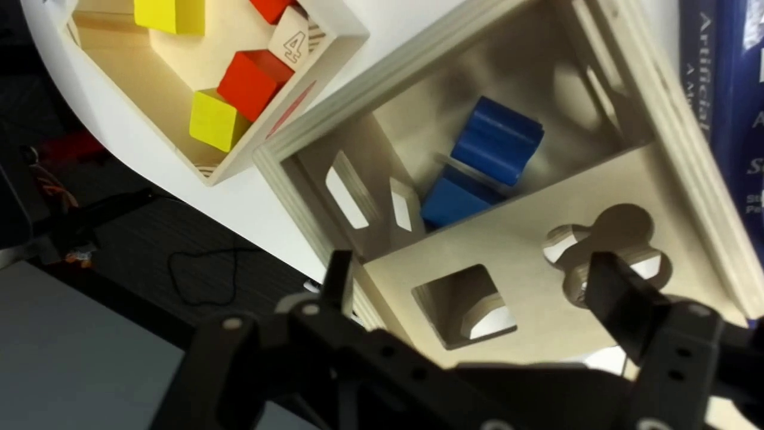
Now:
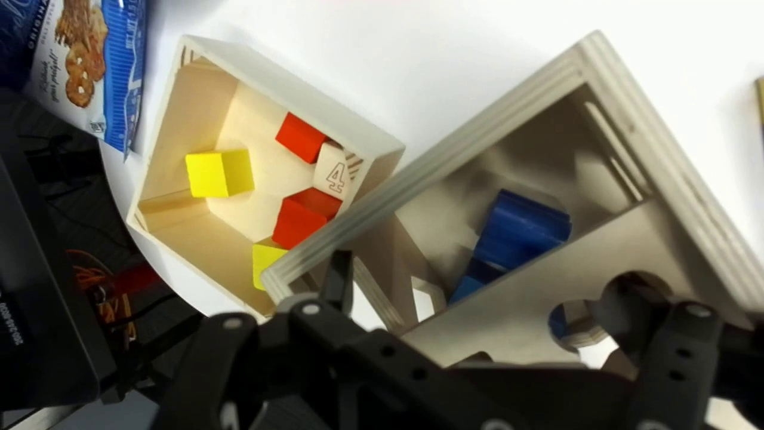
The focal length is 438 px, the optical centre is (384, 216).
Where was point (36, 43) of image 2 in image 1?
out of view
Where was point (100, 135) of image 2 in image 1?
out of view
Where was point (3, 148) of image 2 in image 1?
out of view
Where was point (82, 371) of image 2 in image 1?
[12, 212]
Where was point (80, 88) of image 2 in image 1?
out of view
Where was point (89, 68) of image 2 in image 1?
out of view
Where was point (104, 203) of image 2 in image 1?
[44, 107]
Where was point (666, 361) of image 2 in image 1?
on the gripper
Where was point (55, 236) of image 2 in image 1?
out of view
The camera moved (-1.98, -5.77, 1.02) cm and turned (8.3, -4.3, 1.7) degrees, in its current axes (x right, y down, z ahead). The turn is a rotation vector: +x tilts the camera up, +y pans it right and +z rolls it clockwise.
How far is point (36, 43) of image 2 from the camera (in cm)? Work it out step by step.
Same point in image 1: out of view, so can't triangulate
Depth: about 34.6 cm
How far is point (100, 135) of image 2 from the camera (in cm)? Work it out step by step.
Same point in image 1: out of view, so can't triangulate
Depth: about 34.5 cm
